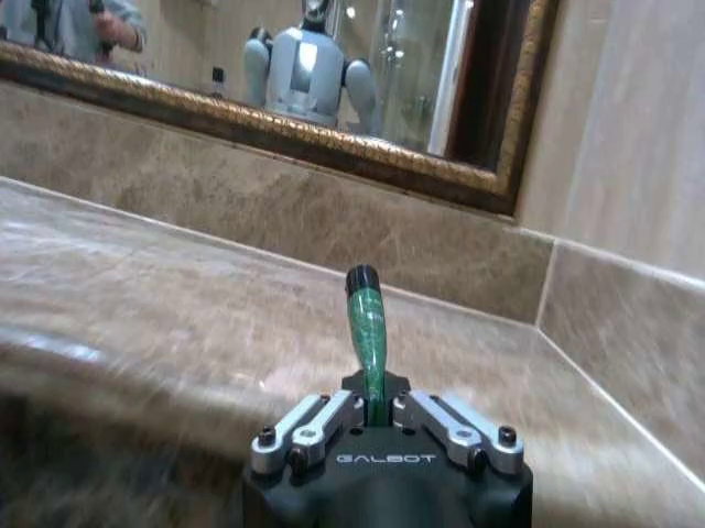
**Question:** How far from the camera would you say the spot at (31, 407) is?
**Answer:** Close to 0.237m.

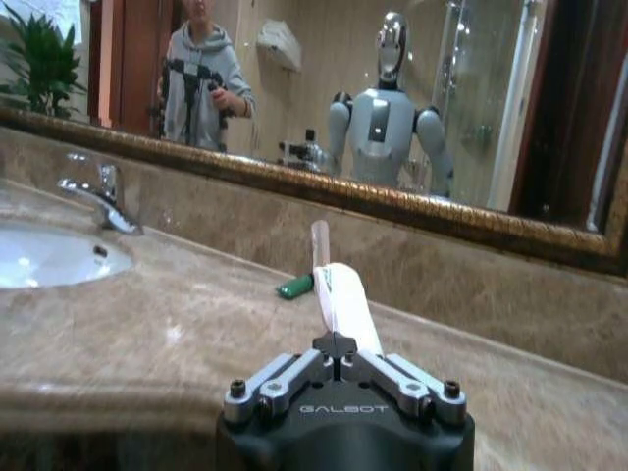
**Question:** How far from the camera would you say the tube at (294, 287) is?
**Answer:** Close to 0.608m.

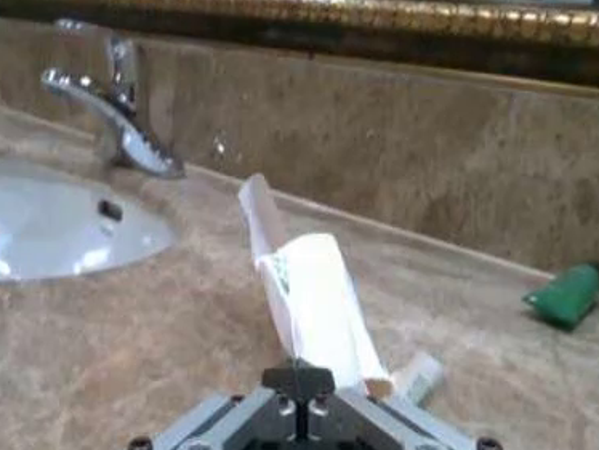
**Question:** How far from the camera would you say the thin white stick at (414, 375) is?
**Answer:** Close to 0.273m.

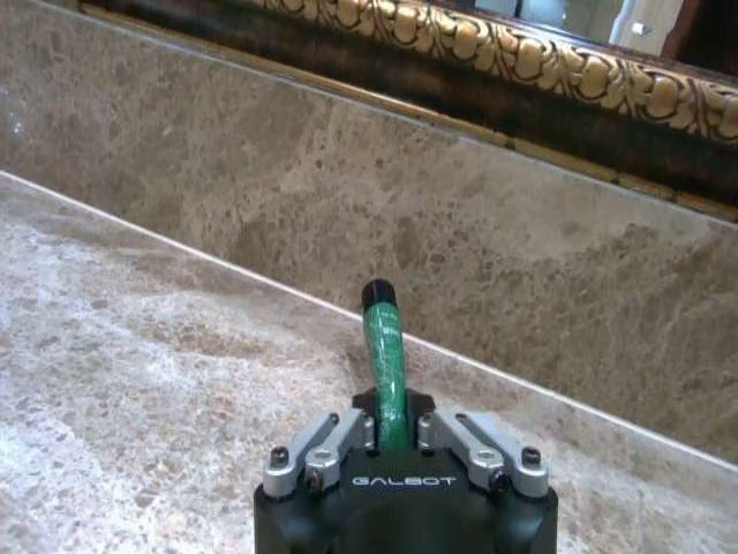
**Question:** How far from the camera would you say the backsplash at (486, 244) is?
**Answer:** Close to 0.272m.

